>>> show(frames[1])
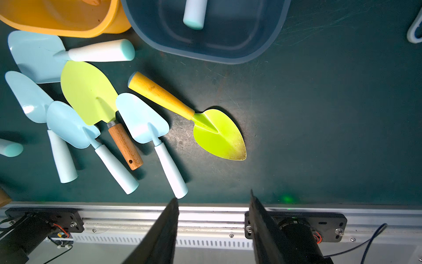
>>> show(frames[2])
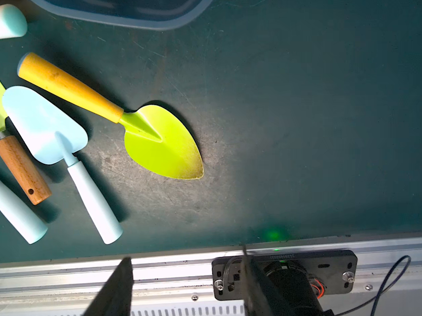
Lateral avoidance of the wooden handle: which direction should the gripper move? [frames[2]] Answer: Right.
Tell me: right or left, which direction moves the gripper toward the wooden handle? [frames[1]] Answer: Left.
